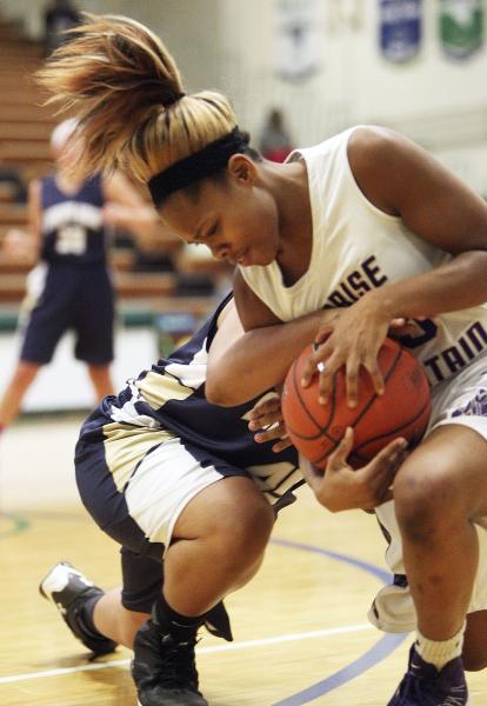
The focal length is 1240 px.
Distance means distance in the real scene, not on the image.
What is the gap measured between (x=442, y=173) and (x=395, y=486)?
0.61 meters

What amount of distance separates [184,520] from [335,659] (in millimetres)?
783

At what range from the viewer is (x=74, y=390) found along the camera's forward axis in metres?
9.61

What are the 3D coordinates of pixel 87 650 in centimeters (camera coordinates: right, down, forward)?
(-42, 79, 331)

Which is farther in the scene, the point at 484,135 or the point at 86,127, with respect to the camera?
the point at 484,135

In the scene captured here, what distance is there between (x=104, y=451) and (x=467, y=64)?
10773mm

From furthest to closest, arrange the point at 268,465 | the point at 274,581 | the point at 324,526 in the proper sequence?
the point at 324,526 > the point at 274,581 > the point at 268,465

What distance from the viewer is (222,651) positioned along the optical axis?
3285 mm

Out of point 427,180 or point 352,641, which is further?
point 352,641

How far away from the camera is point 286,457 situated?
9.20 ft

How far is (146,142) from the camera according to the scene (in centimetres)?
240

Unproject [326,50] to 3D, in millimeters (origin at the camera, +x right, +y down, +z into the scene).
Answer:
(950, -3469, 14234)

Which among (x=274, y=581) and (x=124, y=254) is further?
(x=124, y=254)

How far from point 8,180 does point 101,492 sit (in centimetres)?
1074

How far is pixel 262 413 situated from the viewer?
102 inches

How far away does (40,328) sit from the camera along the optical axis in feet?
22.2

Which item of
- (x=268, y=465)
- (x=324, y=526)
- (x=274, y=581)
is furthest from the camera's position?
(x=324, y=526)

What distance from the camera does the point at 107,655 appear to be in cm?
327

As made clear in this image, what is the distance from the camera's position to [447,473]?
2.18m

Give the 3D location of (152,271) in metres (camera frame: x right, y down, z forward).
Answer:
(-0.91, -0.82, 12.45)

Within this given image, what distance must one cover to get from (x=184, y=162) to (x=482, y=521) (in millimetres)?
891

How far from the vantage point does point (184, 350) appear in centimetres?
293

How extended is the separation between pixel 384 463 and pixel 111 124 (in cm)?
86
